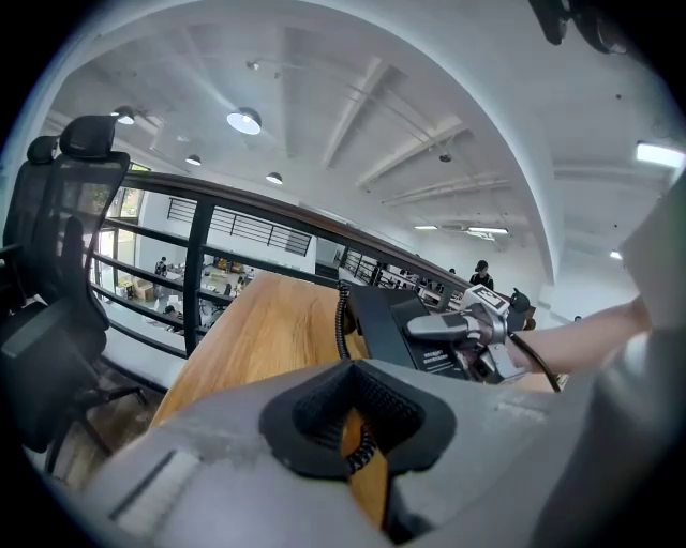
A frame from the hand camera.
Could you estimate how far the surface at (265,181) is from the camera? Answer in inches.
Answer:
203.1 in
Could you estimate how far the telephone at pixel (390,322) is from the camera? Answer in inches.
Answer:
8.1 in
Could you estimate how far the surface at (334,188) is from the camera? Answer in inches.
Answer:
225.0 in
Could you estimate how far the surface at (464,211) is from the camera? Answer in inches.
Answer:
170.9 in
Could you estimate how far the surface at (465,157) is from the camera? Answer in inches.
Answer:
95.0 in
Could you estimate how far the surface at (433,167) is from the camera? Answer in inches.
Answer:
128.6 in
